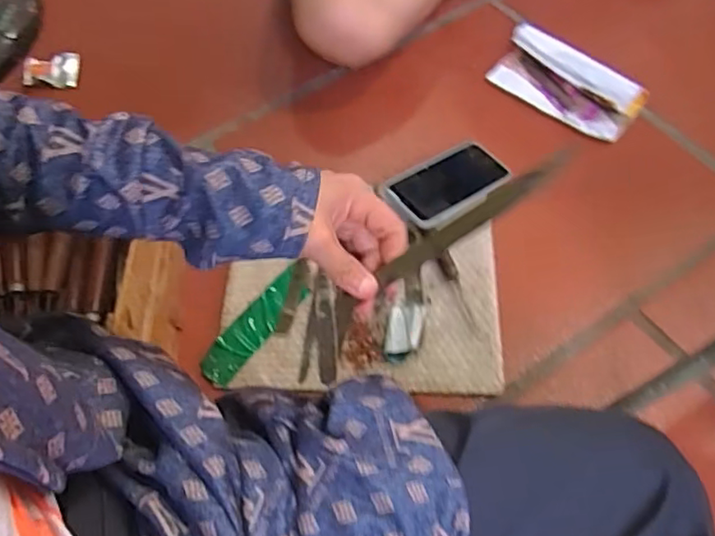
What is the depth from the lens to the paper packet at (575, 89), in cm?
82.6
